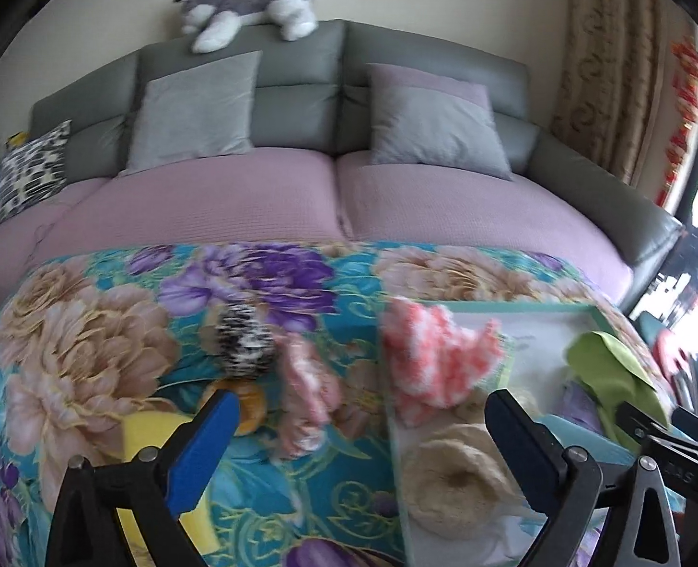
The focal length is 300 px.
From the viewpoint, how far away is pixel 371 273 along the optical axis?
34.1cm

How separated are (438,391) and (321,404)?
79 millimetres

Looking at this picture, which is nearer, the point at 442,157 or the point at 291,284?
the point at 291,284

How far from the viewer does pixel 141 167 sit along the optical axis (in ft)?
2.040

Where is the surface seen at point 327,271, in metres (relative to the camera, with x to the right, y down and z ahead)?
(-0.025, -0.014, 0.337)

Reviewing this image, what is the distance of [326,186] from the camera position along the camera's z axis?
0.624 m

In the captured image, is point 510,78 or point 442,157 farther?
point 510,78

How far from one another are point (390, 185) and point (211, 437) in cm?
57.6

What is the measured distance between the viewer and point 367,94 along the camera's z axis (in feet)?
2.637

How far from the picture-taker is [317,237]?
452mm

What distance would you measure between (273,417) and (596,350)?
297 millimetres

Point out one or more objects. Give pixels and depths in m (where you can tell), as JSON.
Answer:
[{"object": "plush dog", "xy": [247, 7]}, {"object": "purple-cushioned grey sofa", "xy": [313, 203], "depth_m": 0.514}, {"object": "pink scrunchie", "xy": [309, 390], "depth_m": 0.168}, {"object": "leopard scrunchie", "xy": [244, 345], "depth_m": 0.185}]

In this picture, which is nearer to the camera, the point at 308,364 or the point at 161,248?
the point at 308,364

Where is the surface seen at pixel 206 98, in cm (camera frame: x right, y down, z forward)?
(-40.5, -53.3, 64.7)

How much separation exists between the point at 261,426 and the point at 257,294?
0.477 ft

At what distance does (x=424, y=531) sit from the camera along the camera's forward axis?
5.43 inches

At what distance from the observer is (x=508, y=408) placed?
86mm

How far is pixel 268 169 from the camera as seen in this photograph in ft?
2.005
